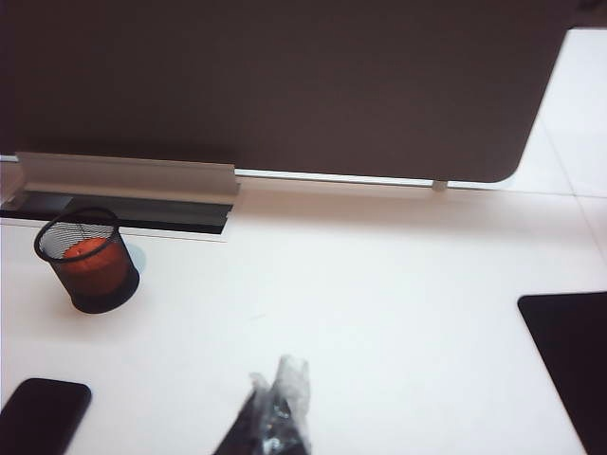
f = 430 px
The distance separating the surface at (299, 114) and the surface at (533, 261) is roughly 0.373 m.
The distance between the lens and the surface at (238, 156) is 0.684 m.
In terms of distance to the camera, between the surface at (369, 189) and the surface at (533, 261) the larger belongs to the surface at (369, 189).
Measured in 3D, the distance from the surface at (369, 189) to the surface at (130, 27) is 0.405 m.
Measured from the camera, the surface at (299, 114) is 0.614 m away.
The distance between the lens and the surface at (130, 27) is 0.558 m.
